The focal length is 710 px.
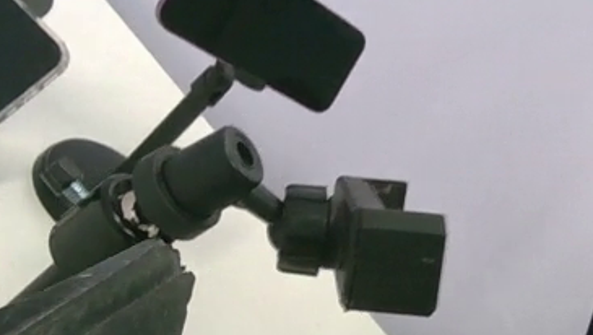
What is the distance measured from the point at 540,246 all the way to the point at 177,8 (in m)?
0.479

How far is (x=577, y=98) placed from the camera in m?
0.713

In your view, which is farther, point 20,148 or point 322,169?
point 322,169

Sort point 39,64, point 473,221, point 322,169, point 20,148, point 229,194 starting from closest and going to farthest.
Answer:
point 229,194 < point 39,64 < point 20,148 < point 473,221 < point 322,169

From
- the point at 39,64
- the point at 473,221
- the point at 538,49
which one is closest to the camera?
the point at 39,64

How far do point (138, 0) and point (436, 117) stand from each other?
0.386 meters

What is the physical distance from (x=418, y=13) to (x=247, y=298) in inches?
14.02

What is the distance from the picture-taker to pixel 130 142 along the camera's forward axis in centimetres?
68.9

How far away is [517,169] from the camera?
0.745 metres

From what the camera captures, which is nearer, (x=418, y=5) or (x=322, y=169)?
(x=418, y=5)

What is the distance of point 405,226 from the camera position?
18.4 centimetres

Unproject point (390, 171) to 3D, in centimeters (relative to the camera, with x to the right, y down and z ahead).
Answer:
(10.9, 0.5, 79.8)

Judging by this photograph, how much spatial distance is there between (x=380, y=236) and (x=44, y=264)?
1.233ft

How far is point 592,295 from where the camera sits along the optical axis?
73.1 cm

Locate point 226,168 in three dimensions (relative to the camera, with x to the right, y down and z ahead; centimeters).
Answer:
(-1.8, 0.0, 19.6)

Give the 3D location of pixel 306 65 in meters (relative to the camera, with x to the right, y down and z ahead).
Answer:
(0.009, -0.073, 0.513)

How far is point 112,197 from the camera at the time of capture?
0.209 m

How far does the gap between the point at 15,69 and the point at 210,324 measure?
0.244 metres

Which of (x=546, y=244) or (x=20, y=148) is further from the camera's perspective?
(x=546, y=244)

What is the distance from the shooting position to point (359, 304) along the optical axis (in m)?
0.182

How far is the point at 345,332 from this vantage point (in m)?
0.721

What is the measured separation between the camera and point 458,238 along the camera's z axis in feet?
2.553

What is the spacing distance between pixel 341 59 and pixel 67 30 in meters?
0.347
